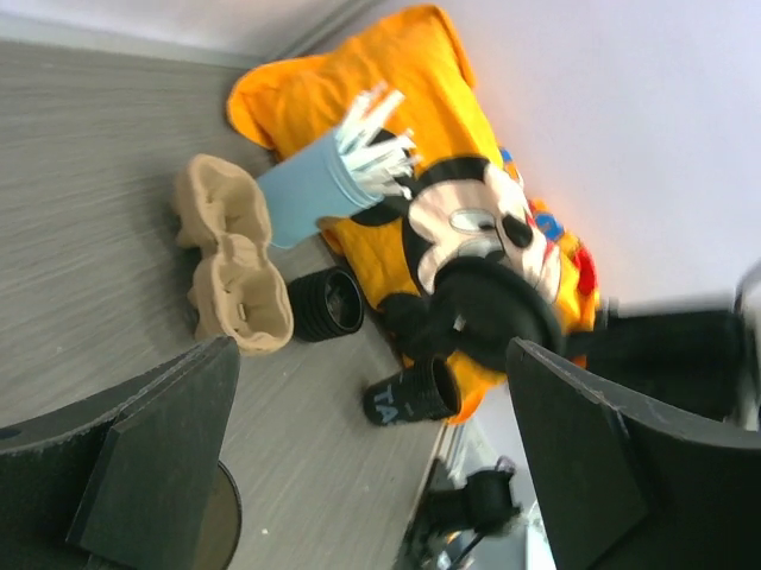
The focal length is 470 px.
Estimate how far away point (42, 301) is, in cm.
36.0
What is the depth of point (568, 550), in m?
0.10
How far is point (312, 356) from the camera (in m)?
0.62
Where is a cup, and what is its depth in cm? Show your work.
Location: (421, 392)
Opposite edges: (363, 406), (456, 382)
Span in pixels = √((456 − 363)² + (406 − 382)²) = 96 px
Physical span ≈ 13.9 cm
Depth = focal length × physical span ÷ span in pixels = 470 × 13.9 ÷ 96 = 68.1 cm
